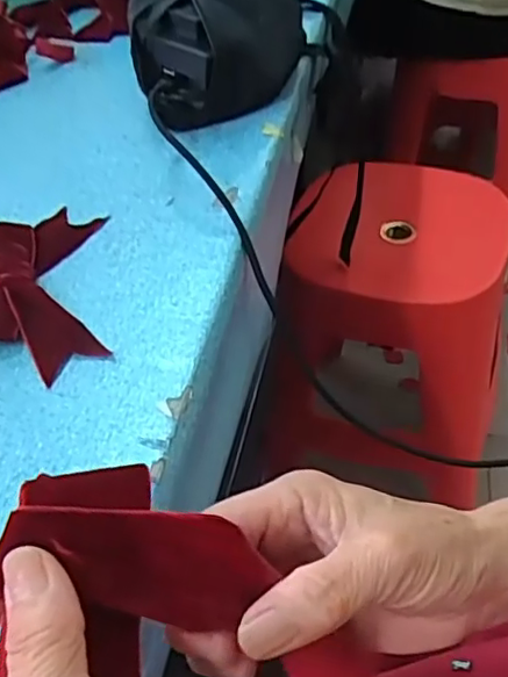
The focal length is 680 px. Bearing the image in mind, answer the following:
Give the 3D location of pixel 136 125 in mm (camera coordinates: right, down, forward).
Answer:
(-96, -175, 600)

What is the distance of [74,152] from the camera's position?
22.87 inches

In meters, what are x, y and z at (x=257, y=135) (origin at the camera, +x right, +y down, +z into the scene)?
(0.004, -0.163, 0.574)

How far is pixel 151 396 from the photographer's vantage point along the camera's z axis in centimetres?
38.5

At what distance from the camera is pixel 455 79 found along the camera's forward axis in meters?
1.262

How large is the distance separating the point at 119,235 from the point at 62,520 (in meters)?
0.320

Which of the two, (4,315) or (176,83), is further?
(176,83)

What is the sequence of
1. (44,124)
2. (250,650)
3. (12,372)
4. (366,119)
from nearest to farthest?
(250,650), (12,372), (44,124), (366,119)

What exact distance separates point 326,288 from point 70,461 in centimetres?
52.5

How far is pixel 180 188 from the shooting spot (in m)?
0.528

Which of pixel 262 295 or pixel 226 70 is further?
pixel 226 70

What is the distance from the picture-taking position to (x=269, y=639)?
0.196m

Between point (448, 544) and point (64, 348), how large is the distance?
0.877 ft

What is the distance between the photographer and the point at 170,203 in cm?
51.6

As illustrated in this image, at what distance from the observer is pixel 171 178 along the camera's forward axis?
0.537 meters

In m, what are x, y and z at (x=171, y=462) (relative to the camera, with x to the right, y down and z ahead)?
(-0.043, 0.066, 0.358)

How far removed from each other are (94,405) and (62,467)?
4.2 cm

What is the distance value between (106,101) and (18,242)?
218 millimetres

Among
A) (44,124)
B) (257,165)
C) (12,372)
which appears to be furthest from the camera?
(44,124)

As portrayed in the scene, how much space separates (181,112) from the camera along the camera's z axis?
0.579 metres

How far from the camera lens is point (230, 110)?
1.926ft

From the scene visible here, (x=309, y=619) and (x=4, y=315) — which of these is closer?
(x=309, y=619)

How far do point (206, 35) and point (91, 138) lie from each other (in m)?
0.124
